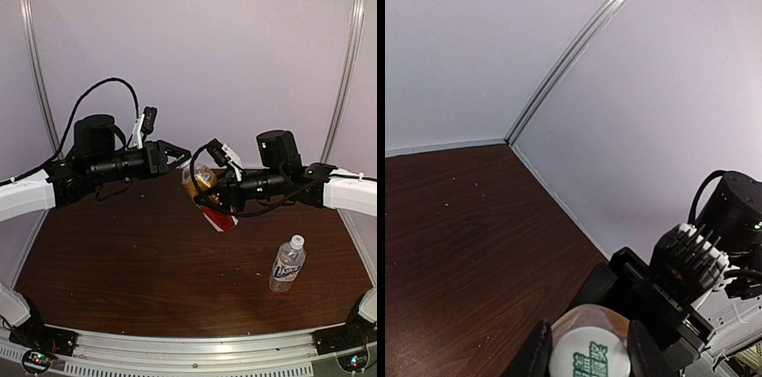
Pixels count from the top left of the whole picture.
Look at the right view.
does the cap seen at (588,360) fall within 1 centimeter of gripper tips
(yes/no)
No.

